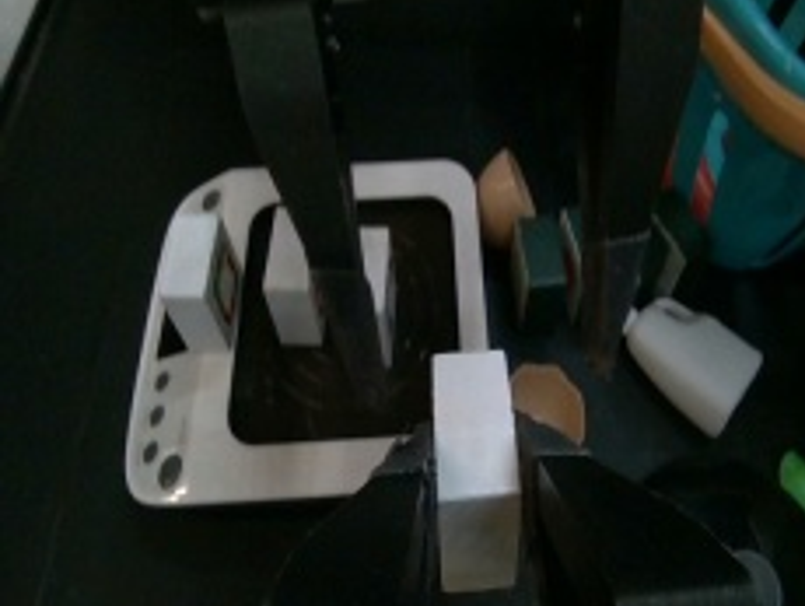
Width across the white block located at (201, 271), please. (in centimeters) 4.1 centimeters
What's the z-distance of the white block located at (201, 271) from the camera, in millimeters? 268 millimeters
